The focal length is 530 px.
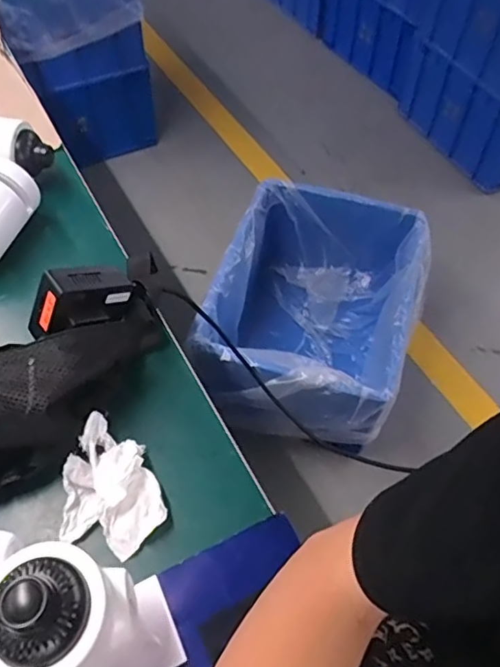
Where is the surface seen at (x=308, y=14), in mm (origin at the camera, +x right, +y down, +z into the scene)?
(229, -1238, 2039)

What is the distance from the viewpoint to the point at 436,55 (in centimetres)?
152.0

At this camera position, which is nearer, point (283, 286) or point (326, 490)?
point (326, 490)

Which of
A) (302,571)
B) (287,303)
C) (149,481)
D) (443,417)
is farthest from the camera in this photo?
(287,303)

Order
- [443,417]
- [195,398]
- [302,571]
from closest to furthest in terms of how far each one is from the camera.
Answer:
[302,571] → [195,398] → [443,417]

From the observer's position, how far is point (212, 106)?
1.894 meters

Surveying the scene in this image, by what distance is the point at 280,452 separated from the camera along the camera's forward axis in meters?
1.294

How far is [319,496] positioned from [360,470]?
11.1 centimetres

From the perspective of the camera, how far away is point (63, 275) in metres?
0.454

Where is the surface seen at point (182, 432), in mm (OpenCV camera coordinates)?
(-60, 88, 480)

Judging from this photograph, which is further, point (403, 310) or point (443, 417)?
point (443, 417)

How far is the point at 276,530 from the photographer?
0.430 m

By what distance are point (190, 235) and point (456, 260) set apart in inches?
33.90

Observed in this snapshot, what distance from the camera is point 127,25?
137.4 cm

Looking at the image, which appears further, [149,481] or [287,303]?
[287,303]

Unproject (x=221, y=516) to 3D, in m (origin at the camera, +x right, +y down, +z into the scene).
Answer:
(-0.023, 0.148, 0.438)

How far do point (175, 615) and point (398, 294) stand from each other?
0.929m

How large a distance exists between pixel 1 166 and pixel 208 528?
0.422m

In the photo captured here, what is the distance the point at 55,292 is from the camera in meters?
0.443

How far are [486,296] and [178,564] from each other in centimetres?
138.9

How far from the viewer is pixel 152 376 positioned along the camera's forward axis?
0.512 metres

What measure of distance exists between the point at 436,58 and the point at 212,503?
154.4 centimetres

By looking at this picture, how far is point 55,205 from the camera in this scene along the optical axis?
61.5 centimetres
